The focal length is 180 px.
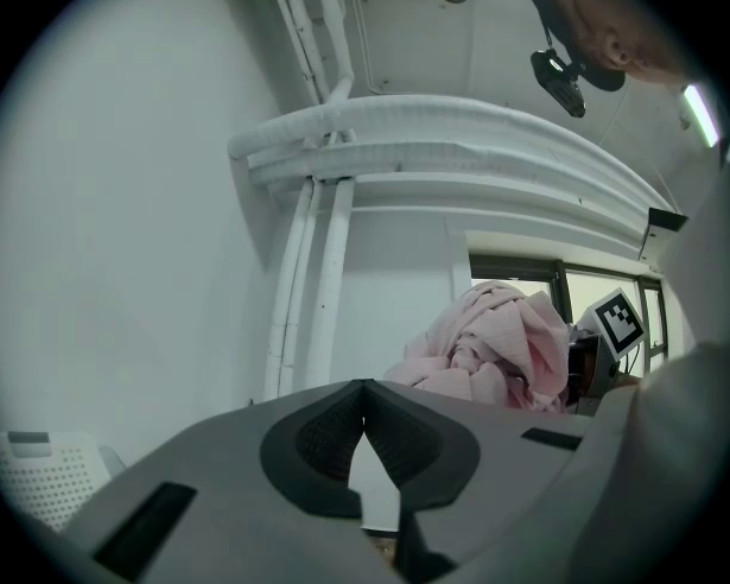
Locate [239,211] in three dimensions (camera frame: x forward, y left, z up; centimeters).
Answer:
(74.9, 63.1, 40.5)

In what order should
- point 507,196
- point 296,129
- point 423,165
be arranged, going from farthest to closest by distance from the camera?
point 507,196
point 423,165
point 296,129

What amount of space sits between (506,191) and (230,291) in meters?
1.615

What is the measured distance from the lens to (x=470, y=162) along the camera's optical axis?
0.640m

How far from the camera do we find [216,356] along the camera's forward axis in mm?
638

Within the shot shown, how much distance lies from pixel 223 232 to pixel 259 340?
589 mm

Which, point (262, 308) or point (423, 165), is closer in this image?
point (423, 165)

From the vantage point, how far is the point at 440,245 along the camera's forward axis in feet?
2.938

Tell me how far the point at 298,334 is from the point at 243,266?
493 mm

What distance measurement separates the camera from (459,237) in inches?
34.94

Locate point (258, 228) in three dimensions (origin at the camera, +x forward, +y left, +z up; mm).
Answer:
(907, 610, 365)

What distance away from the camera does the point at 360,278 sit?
0.902 m

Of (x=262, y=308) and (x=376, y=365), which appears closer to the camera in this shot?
(x=376, y=365)

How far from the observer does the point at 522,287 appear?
103.8 centimetres

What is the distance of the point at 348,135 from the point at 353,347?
1.110 metres

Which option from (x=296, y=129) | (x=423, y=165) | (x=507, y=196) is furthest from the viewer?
(x=507, y=196)

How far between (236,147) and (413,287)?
1093mm

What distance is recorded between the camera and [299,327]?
0.683 metres

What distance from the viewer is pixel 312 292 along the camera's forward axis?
0.740 meters

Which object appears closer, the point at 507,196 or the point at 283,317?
the point at 283,317

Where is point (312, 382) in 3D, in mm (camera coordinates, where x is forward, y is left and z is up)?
(586, 185, -324)

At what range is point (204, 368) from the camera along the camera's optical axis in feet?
1.855

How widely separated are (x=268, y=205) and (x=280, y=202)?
110 millimetres
